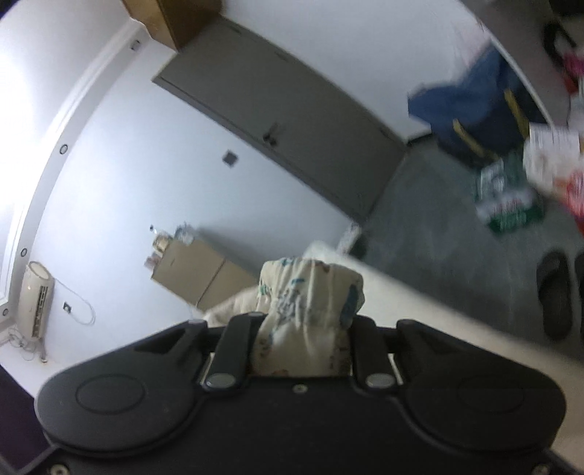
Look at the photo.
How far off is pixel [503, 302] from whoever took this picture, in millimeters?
Approx. 688 millimeters.

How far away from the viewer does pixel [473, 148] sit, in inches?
Approx. 32.7 inches.

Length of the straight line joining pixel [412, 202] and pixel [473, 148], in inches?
Approx. 29.2 inches.

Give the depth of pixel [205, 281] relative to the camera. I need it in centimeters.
Approx. 150.7 centimeters.

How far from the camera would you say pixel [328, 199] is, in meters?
Approx. 1.924 meters.

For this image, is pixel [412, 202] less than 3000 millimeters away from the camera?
Yes.

